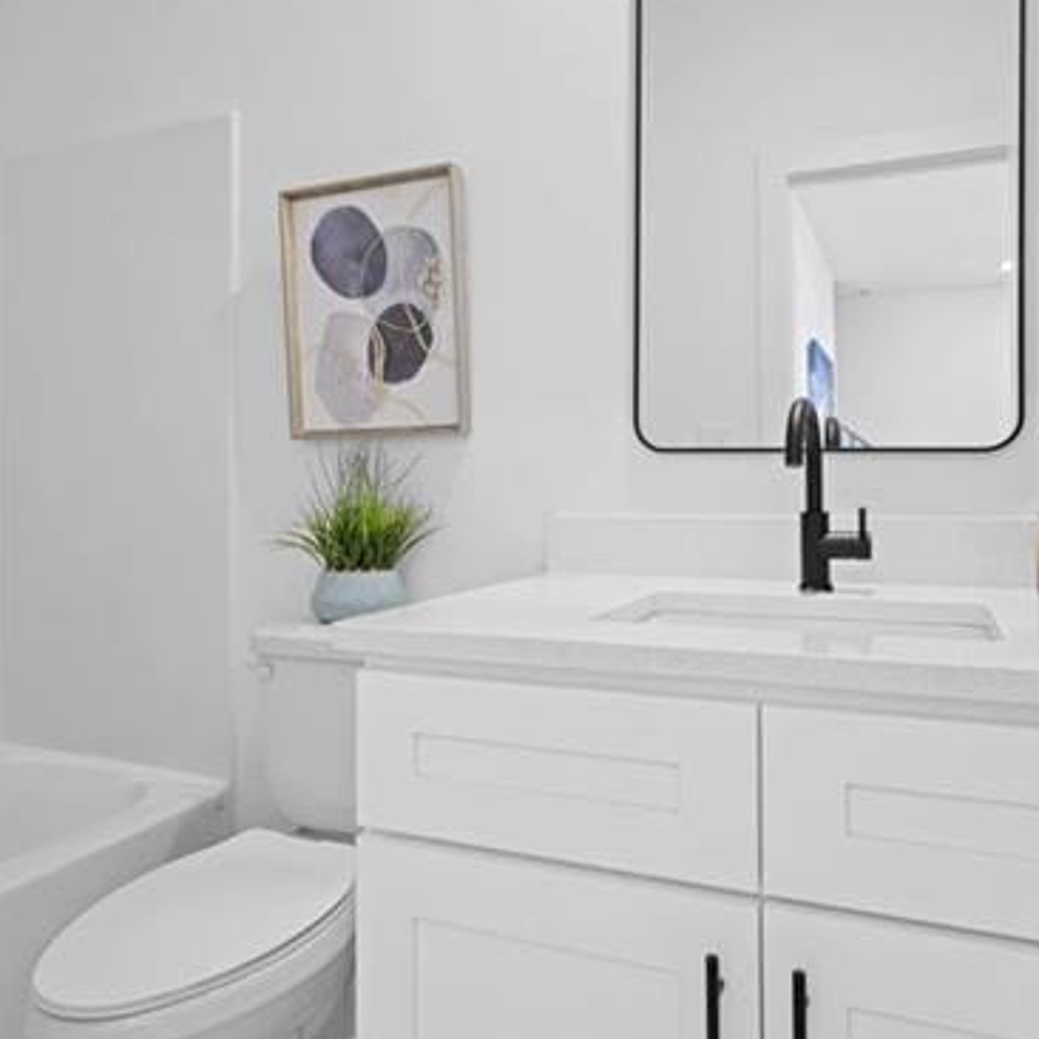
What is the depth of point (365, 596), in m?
1.905
